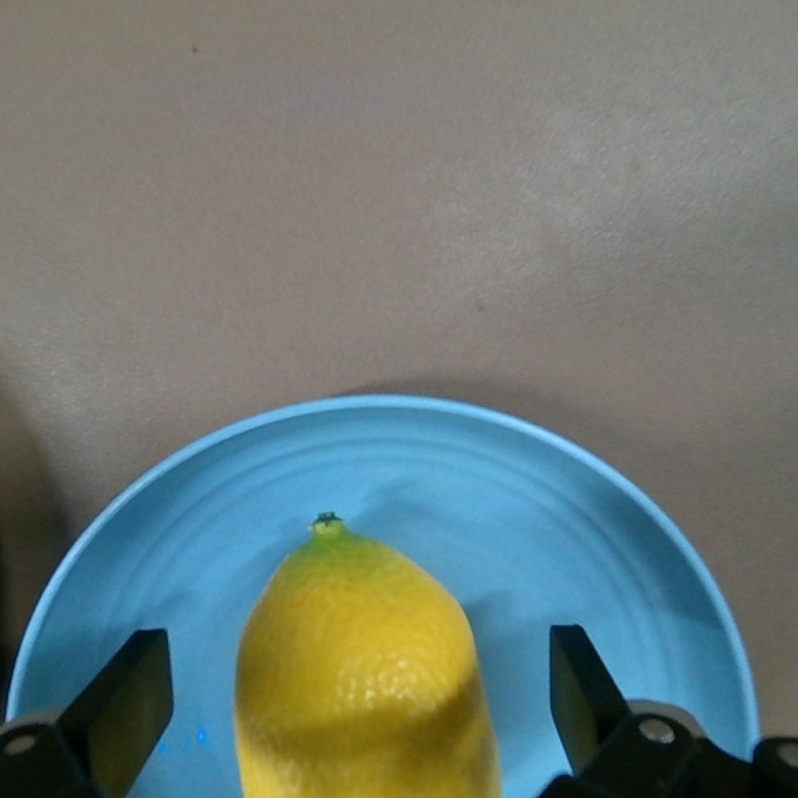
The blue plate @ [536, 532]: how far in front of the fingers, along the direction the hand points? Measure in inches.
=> The blue plate @ [536, 532] is 0.5in ahead.
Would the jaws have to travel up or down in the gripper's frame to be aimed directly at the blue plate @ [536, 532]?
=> The gripper should go up.
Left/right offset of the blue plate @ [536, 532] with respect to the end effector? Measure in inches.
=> From here, 1.8in to the right.
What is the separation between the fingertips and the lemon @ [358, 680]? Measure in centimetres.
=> I'd put it at 3.9cm.
